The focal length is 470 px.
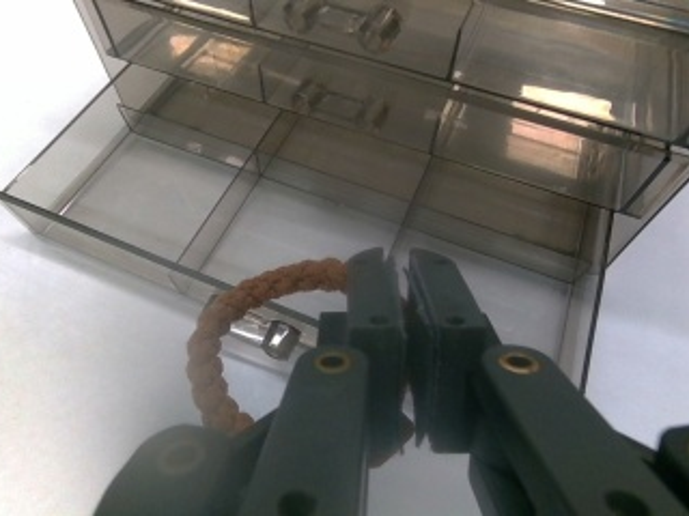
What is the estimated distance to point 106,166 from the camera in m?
0.221

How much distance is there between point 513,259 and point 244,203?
0.119m

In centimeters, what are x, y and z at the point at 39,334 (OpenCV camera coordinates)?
(-11.5, 2.9, 17.9)

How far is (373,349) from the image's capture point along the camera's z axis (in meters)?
0.076

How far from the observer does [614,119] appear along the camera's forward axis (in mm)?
139

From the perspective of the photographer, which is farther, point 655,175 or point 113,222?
point 113,222

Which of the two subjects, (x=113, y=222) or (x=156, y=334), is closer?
(x=156, y=334)

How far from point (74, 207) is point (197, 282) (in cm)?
8.9

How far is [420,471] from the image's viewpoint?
15.4cm

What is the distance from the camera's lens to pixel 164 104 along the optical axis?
8.90 inches

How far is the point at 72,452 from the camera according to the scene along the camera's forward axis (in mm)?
157

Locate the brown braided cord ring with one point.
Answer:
(218, 330)

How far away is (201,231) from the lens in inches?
7.33

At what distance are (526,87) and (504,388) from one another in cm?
11.1

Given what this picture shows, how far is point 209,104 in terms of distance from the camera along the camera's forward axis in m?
0.231

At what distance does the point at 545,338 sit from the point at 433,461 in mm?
64

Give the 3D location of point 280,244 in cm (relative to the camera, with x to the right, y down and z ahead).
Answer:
(-2.7, -0.6, 20.0)

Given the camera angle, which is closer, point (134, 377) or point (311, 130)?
point (134, 377)
